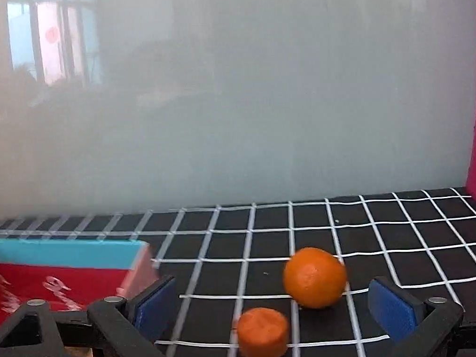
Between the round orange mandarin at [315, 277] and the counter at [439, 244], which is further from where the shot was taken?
The counter.
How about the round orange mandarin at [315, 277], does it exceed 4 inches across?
No.
